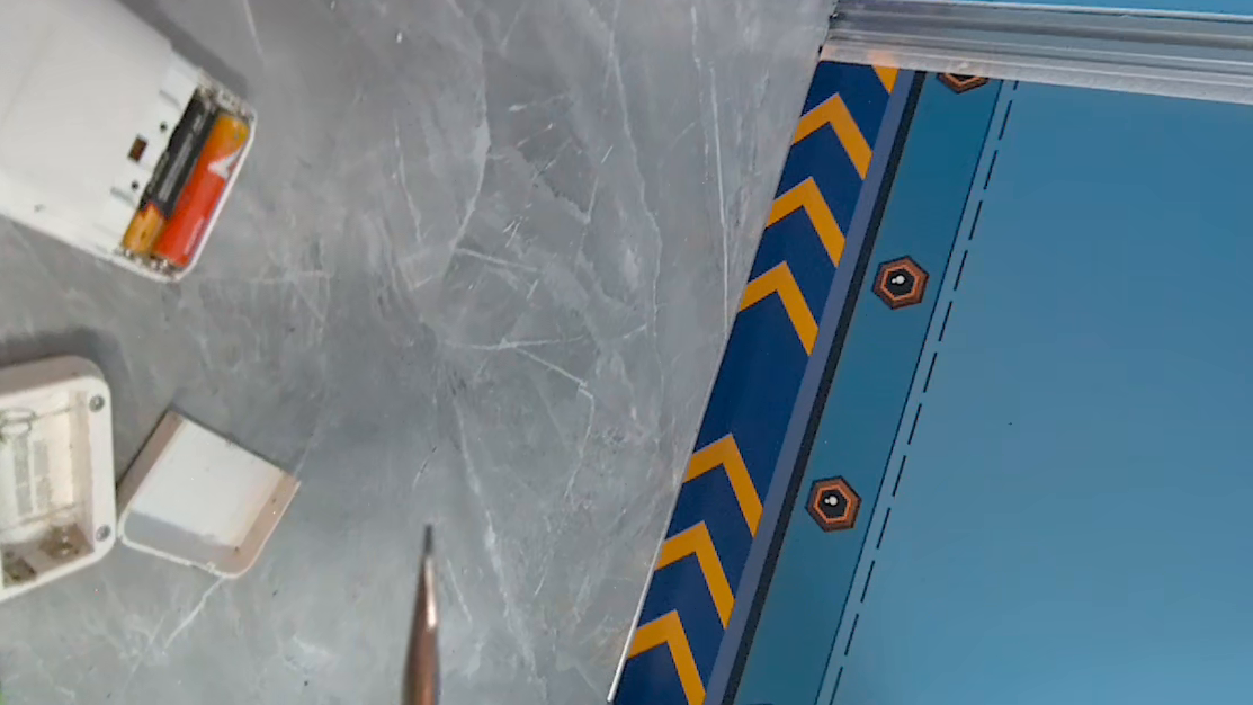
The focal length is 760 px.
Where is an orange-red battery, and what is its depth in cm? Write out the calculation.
Position in the image: (178, 242)
Endpoints: (168, 262), (240, 119)
Size in the image = √((240 − 168)² + (262 − 119)²) = 160 px
Physical size ≈ 4.3 cm
Depth = focal length × physical size / size in the image = 760 × 4.3 / 160 = 20.4 cm
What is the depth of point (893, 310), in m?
0.69
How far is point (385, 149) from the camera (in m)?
0.28
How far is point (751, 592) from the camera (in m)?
0.69
